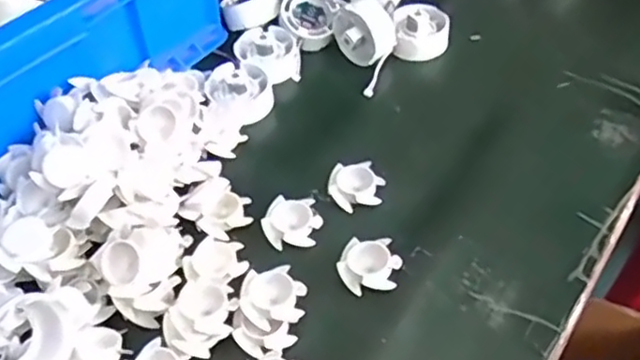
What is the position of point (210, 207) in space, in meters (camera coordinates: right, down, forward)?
(-0.078, 0.020, 0.462)

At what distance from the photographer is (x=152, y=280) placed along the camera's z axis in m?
0.404

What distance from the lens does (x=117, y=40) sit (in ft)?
1.709

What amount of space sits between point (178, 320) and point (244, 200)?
107 millimetres

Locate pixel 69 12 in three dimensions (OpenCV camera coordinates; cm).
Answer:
(-17.2, -11.5, 44.6)

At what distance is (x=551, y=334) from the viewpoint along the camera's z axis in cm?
39.1

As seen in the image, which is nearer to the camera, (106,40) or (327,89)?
(106,40)

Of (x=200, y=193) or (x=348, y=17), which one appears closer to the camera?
(x=200, y=193)

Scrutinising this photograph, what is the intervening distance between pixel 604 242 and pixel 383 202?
15.2cm

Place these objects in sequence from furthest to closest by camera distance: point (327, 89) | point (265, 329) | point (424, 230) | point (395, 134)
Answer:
point (327, 89) → point (395, 134) → point (424, 230) → point (265, 329)

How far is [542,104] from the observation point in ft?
1.790

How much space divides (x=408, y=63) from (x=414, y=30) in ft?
0.097

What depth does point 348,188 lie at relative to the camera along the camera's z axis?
470mm

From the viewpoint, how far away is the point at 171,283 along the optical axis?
0.421 meters

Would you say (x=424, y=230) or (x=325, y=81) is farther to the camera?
(x=325, y=81)

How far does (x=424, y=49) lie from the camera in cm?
56.1

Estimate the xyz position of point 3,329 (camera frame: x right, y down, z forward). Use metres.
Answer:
(-0.195, 0.092, 0.399)

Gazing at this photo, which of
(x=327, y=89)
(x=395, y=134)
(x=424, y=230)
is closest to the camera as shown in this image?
(x=424, y=230)

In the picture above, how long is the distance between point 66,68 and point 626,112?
1.469ft

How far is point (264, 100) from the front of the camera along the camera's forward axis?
0.541m

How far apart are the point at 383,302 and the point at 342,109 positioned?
7.65 inches

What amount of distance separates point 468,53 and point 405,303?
26.9 cm

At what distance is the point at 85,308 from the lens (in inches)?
15.93
